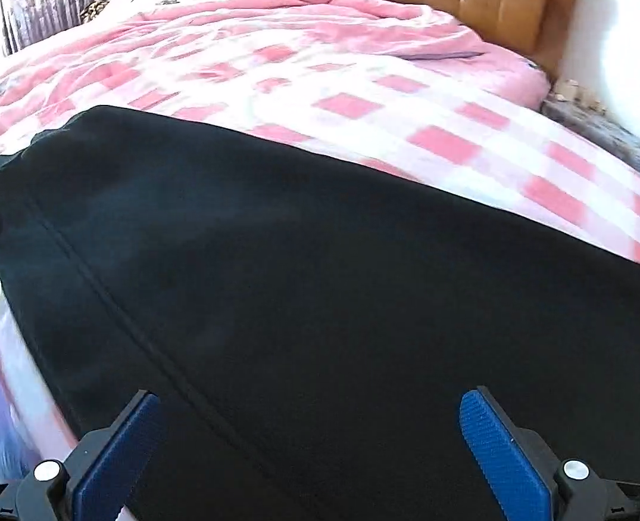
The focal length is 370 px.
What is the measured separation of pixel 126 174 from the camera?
0.251 m

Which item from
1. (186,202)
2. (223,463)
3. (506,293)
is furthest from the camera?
(186,202)

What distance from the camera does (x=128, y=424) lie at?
0.273 ft

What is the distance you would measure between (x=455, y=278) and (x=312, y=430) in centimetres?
11.2

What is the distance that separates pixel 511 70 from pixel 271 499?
1.302 meters

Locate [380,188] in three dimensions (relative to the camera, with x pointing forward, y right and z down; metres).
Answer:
(0.231, 0.039, -0.046)

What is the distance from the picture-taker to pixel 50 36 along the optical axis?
2428 millimetres

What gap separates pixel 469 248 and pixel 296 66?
416mm

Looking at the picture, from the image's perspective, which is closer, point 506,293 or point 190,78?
point 506,293

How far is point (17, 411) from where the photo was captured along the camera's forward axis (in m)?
0.138

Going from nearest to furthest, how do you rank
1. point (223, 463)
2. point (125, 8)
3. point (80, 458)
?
point (80, 458) → point (223, 463) → point (125, 8)

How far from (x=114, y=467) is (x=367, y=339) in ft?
0.419

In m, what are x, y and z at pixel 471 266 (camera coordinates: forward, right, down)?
(0.199, 0.087, 0.002)

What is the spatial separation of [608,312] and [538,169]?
187mm

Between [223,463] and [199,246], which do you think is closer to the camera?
[223,463]

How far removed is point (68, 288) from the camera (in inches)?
7.21

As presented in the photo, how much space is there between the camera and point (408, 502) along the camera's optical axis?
0.127 m

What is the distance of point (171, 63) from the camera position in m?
0.485

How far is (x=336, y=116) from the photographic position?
361 mm

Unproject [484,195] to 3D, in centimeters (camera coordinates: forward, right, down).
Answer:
(27.8, 13.5, -5.5)

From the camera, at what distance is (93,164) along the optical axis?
0.256 meters

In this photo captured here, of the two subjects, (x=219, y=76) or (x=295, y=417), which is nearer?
(x=295, y=417)

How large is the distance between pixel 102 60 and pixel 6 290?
0.648 metres
